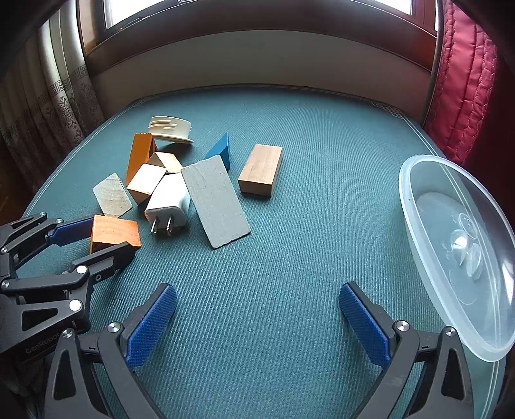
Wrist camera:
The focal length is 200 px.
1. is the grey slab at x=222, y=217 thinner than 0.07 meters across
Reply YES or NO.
YES
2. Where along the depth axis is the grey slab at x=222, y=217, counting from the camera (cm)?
About 13.4 centimeters.
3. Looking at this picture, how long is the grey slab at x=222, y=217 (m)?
That's around 0.059 meters.
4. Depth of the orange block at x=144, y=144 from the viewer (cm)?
The orange block at x=144, y=144 sits about 16.7 centimeters away.
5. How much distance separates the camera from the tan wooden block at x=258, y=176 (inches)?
6.1 inches.
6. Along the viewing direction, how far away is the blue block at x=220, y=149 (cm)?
Maybe 17.1 centimeters.
